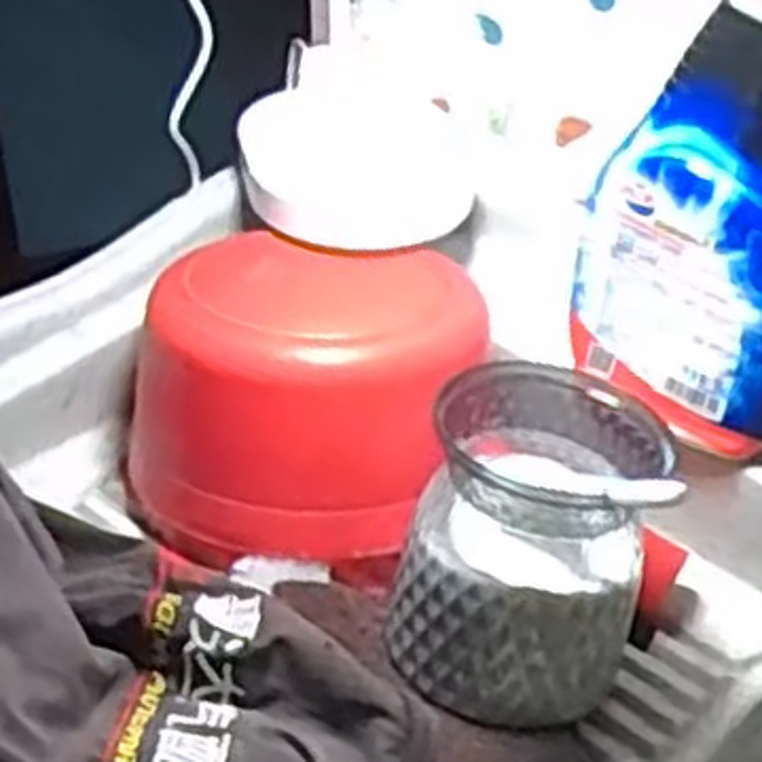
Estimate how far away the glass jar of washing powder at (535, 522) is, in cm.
58.7
